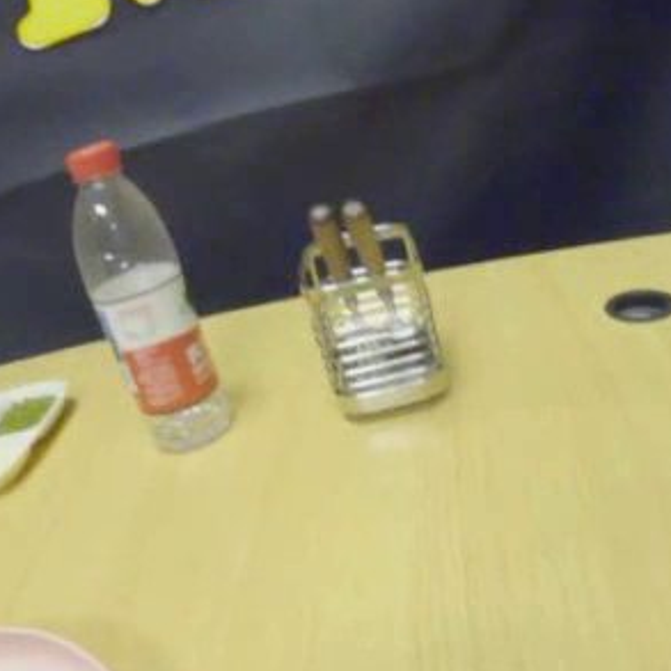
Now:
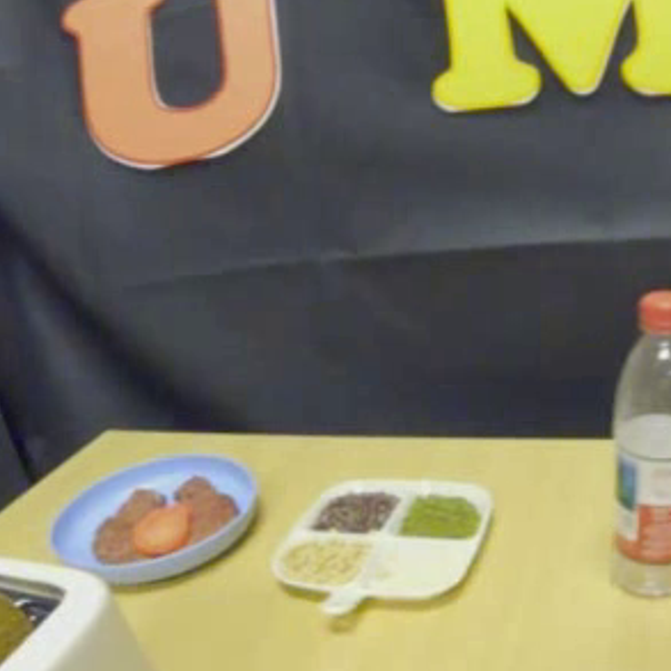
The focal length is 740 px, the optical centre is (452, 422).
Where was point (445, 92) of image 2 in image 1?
[28, 33]
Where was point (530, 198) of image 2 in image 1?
[106, 109]
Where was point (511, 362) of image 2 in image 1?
hidden
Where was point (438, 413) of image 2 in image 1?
[73, 332]
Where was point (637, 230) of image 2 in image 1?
[216, 115]
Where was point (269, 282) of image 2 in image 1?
out of view
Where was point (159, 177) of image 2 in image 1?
out of view
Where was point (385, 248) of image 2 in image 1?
out of view
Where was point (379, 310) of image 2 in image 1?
out of view
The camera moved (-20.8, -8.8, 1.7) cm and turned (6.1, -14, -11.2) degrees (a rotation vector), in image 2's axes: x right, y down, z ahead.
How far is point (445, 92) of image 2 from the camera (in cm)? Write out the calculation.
Match in image 1: (28, 33)
Lens distortion: too large to triangulate
Depth ≈ 73.0 cm
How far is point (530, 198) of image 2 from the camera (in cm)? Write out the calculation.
Match in image 1: (106, 109)
Lens distortion: too large to triangulate
Depth ≈ 75.8 cm
